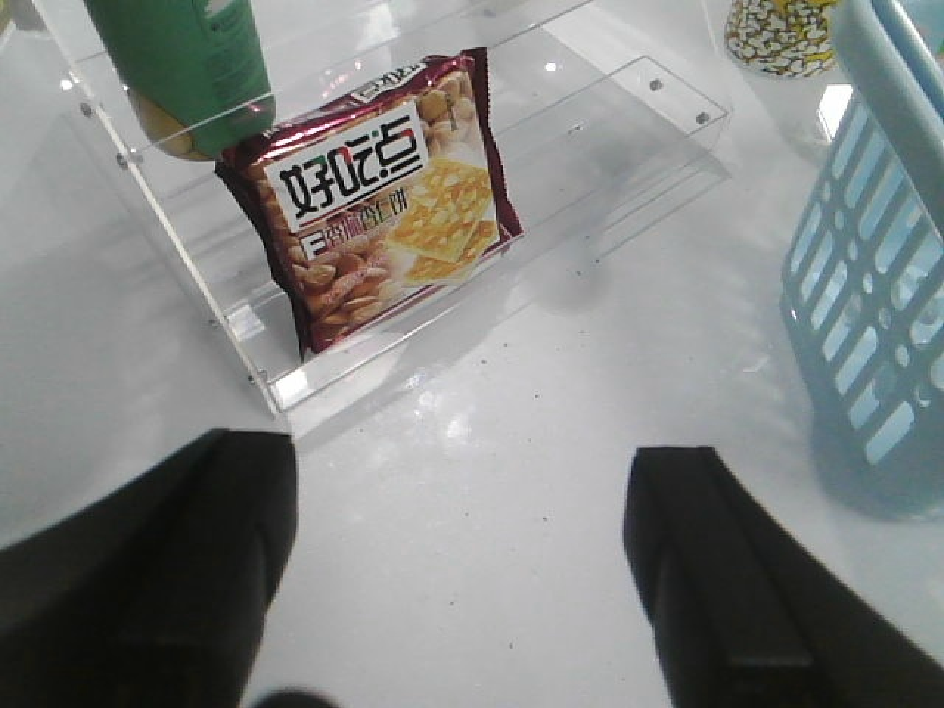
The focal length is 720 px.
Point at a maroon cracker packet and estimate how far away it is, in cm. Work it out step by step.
Position in the image: (372, 195)
Edge pixels: (266, 253), (494, 146)
Apparent size = sqrt((494 - 266)^2 + (253 - 146)^2) = 252 px
True size: about 13.4 cm
Distance from the camera = focal length * true size / apparent size = 720 * 13.4 / 252 = 38.3 cm
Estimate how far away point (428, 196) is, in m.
0.373
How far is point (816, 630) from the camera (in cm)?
7.2
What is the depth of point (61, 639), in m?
0.066
